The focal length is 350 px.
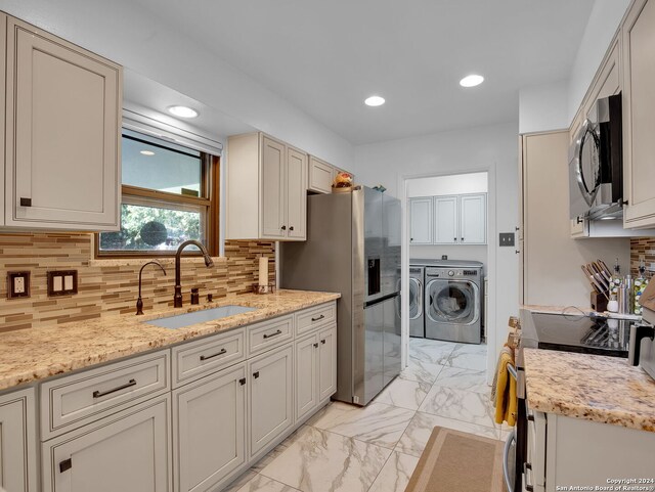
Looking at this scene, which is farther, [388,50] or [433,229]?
[433,229]

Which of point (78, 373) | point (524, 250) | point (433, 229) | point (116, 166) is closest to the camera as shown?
point (78, 373)

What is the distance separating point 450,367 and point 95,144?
359cm

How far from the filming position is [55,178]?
1388 millimetres

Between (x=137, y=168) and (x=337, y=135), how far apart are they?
2.02 meters

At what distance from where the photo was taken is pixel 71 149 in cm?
143

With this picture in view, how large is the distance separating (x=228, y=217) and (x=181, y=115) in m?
0.76

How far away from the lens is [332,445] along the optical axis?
226 cm

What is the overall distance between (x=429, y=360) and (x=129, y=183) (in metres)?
3.39

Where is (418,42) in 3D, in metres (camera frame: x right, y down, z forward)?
(0.52, -1.16, 2.01)

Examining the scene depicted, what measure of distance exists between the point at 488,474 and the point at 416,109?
8.59ft

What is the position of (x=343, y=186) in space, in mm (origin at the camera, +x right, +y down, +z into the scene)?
(139, -519, 3090)

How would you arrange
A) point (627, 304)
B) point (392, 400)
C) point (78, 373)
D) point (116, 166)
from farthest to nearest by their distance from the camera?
1. point (392, 400)
2. point (627, 304)
3. point (116, 166)
4. point (78, 373)

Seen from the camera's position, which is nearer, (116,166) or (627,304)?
(116,166)

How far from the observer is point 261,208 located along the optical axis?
2.50m

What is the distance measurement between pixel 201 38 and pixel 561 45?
205 centimetres

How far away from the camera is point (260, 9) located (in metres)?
1.76

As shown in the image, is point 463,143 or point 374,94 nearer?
point 374,94

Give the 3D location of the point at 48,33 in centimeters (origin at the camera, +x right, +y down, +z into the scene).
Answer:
(-108, -83, 137)

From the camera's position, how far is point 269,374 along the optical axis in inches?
82.1

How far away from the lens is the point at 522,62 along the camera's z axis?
2.22m

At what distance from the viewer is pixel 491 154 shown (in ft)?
10.8

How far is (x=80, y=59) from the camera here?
146 centimetres
